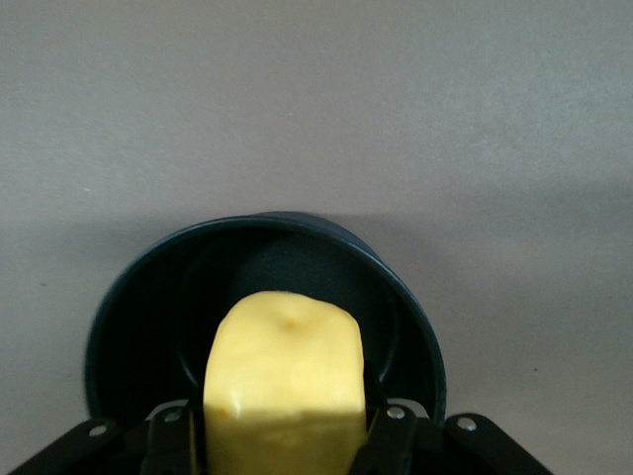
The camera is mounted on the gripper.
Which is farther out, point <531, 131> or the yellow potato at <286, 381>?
Point <531, 131>

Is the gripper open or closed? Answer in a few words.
Closed around an object

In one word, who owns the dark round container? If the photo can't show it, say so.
Unknown

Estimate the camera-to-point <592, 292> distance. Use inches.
~9.6 inches

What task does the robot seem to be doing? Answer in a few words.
Putting a yellow object into a pot

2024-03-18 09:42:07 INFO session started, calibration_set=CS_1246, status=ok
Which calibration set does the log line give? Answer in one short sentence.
The calibration set is CS_1246.

